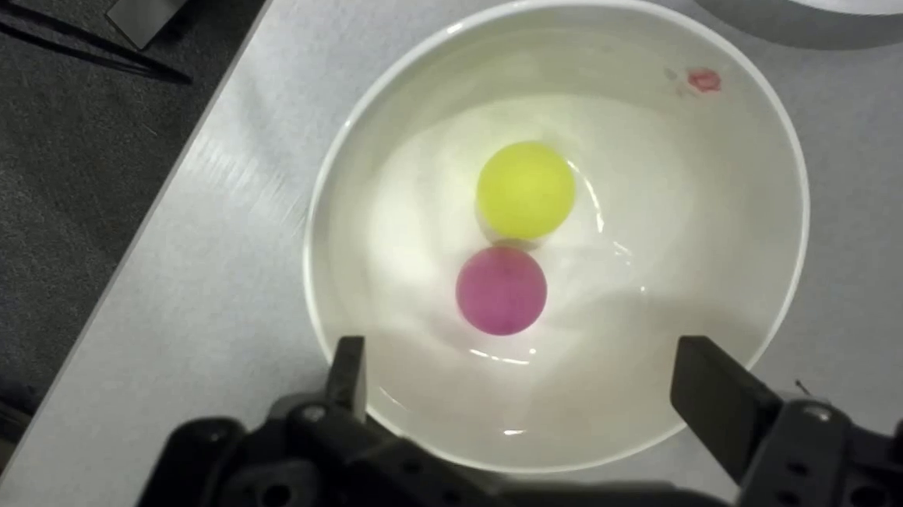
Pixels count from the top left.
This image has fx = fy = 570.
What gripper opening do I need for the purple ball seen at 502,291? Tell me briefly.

To grasp the purple ball seen at 502,291, the gripper must open about 3.9 centimetres.

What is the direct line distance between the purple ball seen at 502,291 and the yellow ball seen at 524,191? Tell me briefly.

The purple ball seen at 502,291 and the yellow ball seen at 524,191 are 4.6 centimetres apart.

